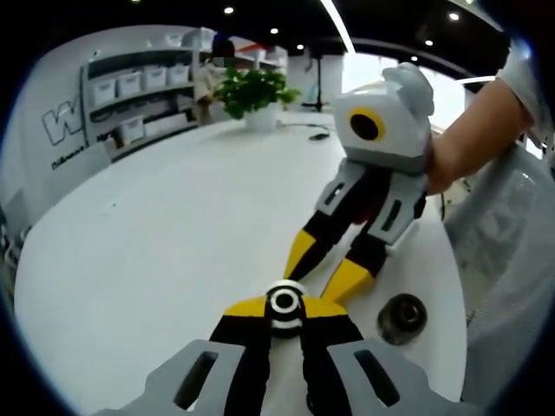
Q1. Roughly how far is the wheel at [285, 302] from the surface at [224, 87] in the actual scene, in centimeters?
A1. 76.9

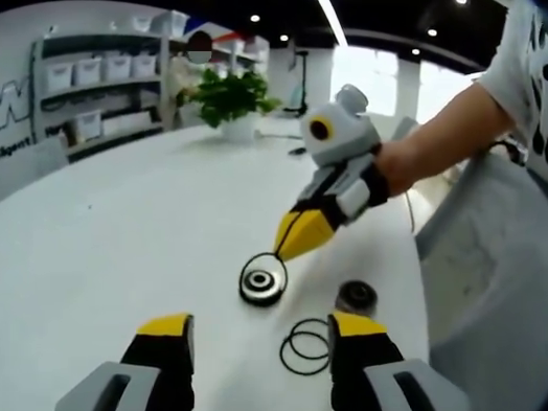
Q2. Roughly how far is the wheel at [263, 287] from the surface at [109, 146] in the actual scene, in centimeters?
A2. 260.4

